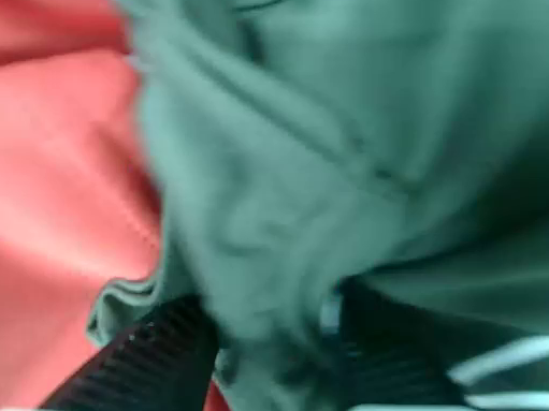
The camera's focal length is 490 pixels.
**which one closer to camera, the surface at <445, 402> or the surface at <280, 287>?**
the surface at <445, 402>

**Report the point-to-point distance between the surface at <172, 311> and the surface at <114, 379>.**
1.0 inches

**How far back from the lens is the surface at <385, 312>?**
4.2 inches

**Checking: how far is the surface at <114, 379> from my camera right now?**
3.5 inches

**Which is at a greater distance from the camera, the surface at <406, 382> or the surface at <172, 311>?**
the surface at <172, 311>

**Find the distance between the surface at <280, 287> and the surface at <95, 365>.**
1.8 inches

